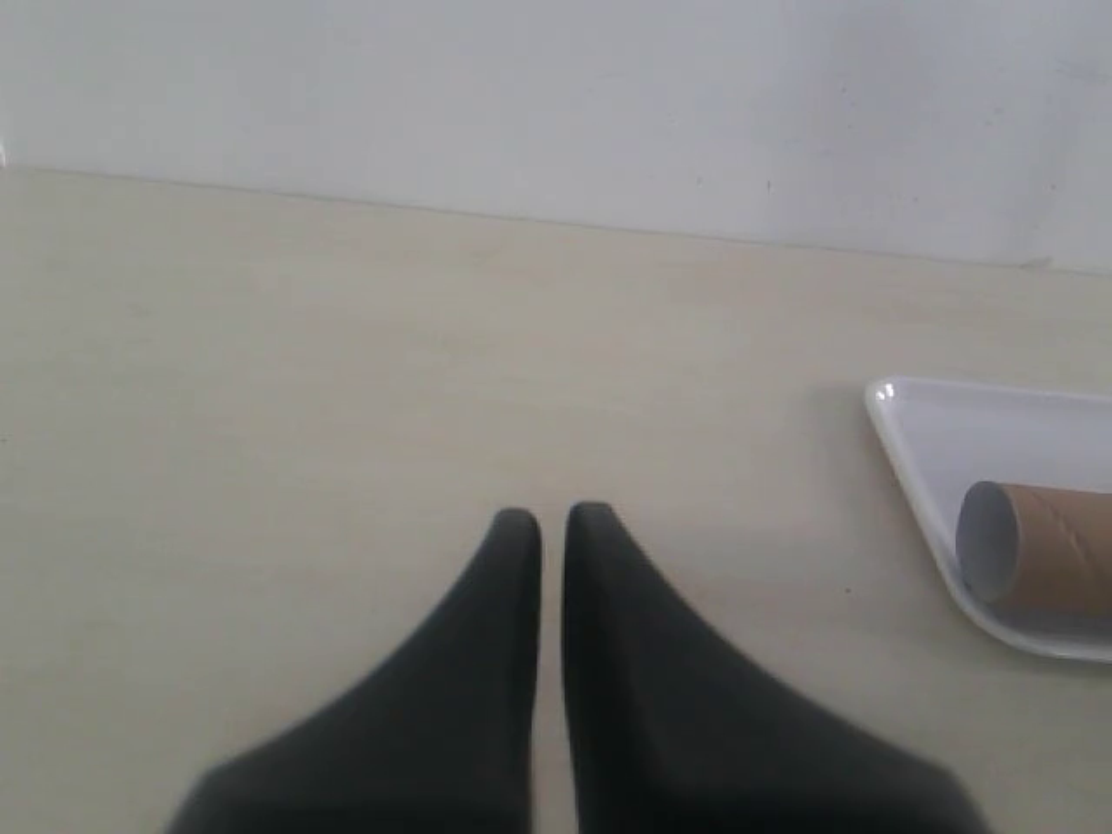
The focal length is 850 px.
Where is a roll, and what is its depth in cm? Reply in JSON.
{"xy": [1032, 542], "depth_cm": 33.7}
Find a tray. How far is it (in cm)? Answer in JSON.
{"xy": [951, 435], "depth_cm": 47.1}
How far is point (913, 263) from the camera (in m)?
0.674
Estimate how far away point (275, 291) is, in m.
0.552
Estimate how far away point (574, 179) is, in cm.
65.8
